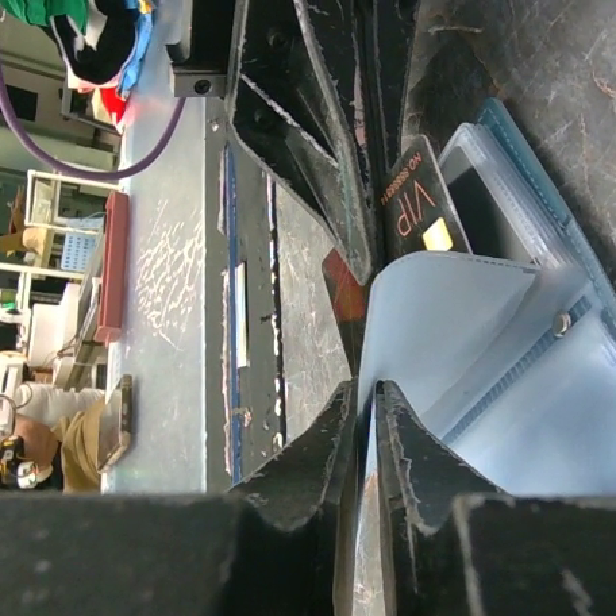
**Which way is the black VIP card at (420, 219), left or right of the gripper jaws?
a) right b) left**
a

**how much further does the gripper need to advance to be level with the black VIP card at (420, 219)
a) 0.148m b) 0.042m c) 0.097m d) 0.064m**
b

